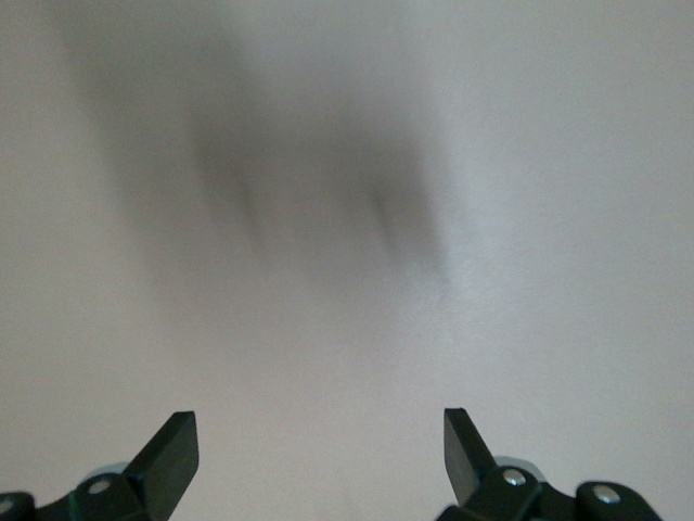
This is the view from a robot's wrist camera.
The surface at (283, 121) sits 29.7 cm from the camera.
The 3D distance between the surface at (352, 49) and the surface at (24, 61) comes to 24.9 cm.
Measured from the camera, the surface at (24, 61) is 31.4 cm away.
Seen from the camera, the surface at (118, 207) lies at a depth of 32.4 cm.
